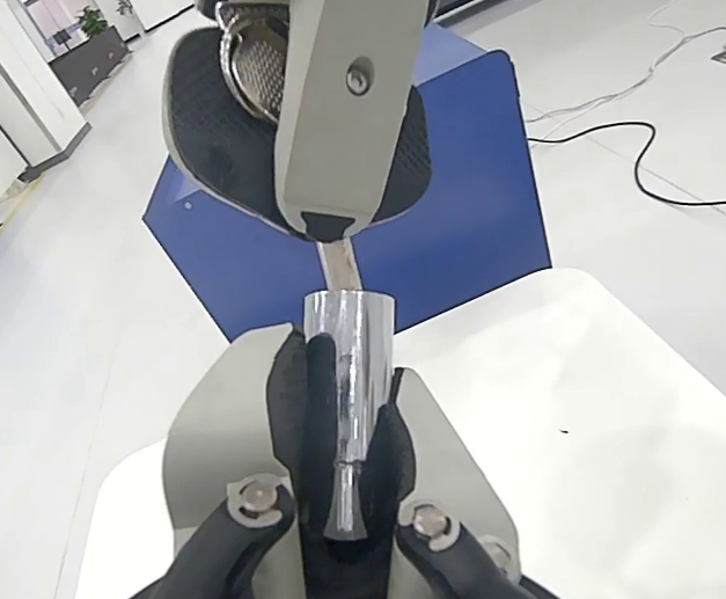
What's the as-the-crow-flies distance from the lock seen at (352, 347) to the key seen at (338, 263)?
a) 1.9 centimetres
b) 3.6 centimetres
a) 1.9 centimetres
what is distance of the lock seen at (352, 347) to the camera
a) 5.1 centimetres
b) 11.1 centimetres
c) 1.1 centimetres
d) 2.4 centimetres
b) 11.1 centimetres
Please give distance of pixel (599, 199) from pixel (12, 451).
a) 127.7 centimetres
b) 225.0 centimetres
b) 225.0 centimetres
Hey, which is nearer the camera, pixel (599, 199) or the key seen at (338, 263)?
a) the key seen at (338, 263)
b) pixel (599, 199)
a) the key seen at (338, 263)
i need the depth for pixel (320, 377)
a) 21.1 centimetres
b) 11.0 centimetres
b) 11.0 centimetres
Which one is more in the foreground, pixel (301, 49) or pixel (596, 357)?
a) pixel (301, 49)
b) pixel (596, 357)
a) pixel (301, 49)
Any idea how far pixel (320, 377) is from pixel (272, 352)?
1.1 centimetres
